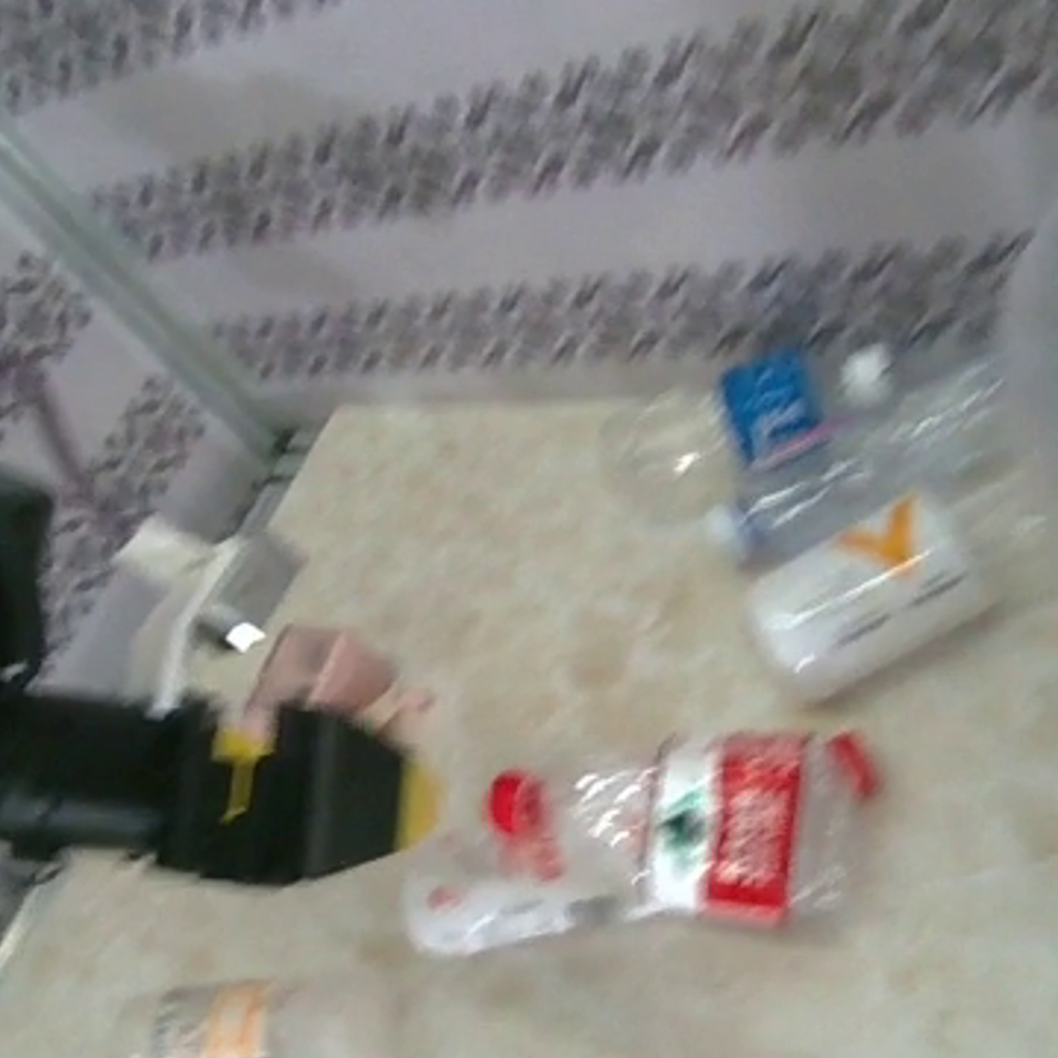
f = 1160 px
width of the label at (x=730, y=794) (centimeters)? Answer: about 6.3 cm
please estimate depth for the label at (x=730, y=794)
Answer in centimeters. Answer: about 51.2 cm
